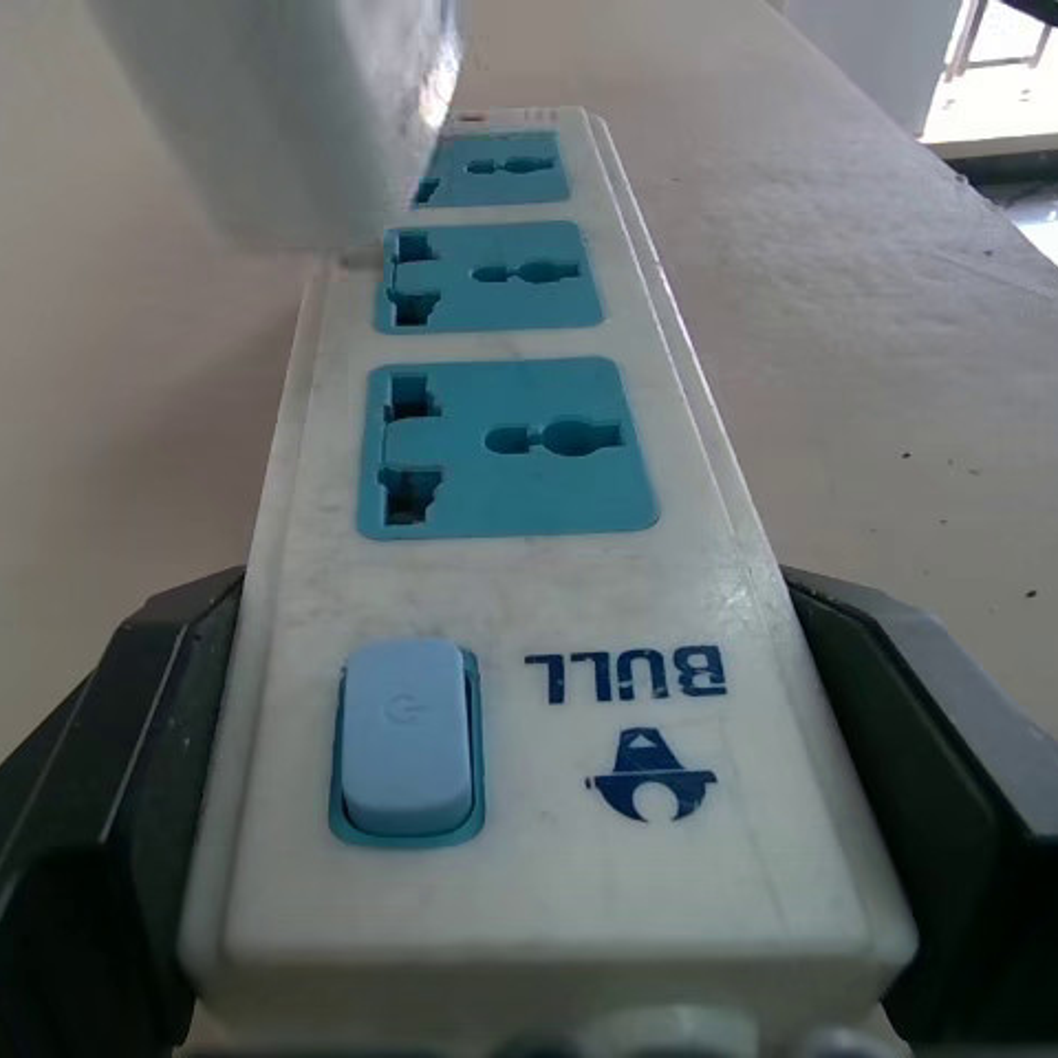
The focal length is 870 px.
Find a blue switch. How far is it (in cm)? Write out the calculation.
Location: (406, 739)
Opposite edges: (405, 640), (405, 836)
Size in pixels = 836 - 640 = 196 px
Real size ~ 1.7 cm
Distance = focal length * real size / size in pixels = 870 * 1.7 / 196 = 7.5 cm
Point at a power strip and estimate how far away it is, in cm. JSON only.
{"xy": [618, 825], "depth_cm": 6.9}
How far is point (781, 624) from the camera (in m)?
0.081
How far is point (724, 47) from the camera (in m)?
0.284
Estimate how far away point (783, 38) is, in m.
0.287
